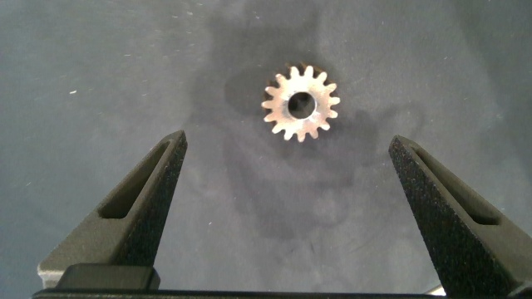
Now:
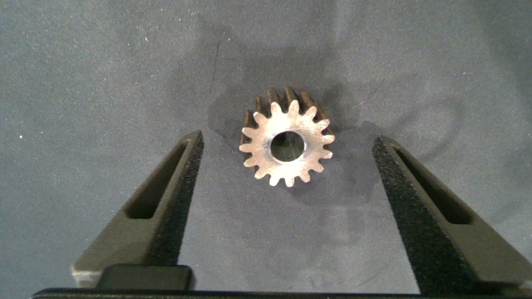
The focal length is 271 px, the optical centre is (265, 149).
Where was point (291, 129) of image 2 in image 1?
[305, 90]
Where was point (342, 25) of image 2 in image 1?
[347, 12]
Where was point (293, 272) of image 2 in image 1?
[295, 234]
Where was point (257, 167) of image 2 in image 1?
[275, 122]
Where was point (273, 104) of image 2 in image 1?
[292, 68]
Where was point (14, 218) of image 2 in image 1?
[55, 167]
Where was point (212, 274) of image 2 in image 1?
[223, 233]
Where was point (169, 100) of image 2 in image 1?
[203, 67]
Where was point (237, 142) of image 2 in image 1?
[255, 107]
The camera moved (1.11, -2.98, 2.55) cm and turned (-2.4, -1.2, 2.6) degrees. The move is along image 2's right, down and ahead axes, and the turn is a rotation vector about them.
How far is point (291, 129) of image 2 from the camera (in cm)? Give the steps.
Match in image 1: (305, 90)
Lens distortion: small
Corrected for the turn = (305, 90) rotated by (2.4, 1.2, -2.6) degrees = (308, 76)
Shift in y = 76 - 129 = -53 px
Pixels from centre = 76 - 149 = -73 px
Depth = (focal length × move down - pixels from centre × move ahead) / shift = (271 × (-2.98) - (-73) × 2.55) / (-53) = (-807.58 - (-186.15)) / (-53) = -621.43 / (-53) = 11.7 cm
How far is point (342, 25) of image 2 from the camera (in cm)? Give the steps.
Match in image 1: (347, 12)
Lens distortion: small
Corrected for the turn = (347, 12) rotated by (2.4, 1.2, -2.6) degrees = (348, -7)
Shift in y = -7 - 25 = -32 px
Pixels from centre = -7 - 149 = -156 px
Depth = (focal length × move down - pixels from centre × move ahead) / shift = (271 × (-2.98) - (-156) × 2.55) / (-32) = (-807.58 - (-397.8)) / (-32) = -409.78 / (-32) = 12.8 cm
